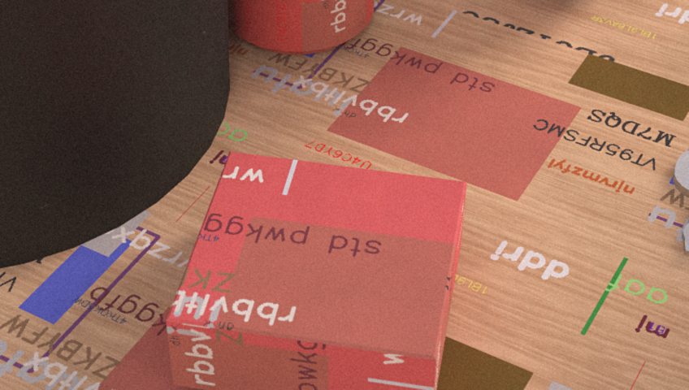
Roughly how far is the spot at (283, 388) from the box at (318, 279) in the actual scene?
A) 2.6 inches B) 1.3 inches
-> B
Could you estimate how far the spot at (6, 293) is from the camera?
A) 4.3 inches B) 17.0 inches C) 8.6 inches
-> B
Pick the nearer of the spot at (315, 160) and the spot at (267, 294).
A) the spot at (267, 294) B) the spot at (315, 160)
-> A
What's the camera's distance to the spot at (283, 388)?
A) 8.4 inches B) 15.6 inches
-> B
